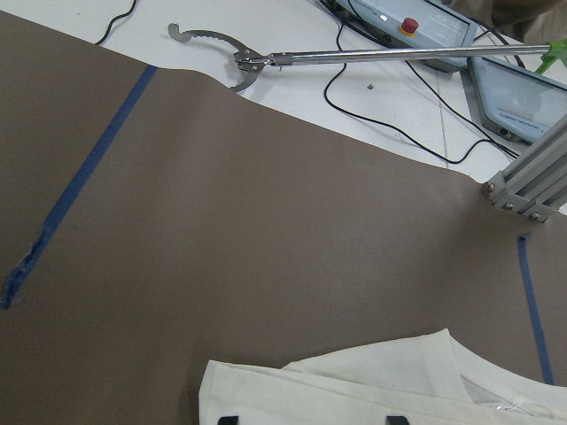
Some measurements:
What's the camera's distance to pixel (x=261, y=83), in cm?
Roughly 60.4 cm from the viewpoint.

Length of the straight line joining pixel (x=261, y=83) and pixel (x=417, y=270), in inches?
I get 14.8 in.

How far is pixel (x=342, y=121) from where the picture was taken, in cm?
About 61.1 cm from the camera.

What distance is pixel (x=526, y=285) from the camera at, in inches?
Maybe 15.2 in.

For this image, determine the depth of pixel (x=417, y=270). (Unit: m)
Looks like 0.354 m.

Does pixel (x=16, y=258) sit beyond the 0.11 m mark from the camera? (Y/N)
Y

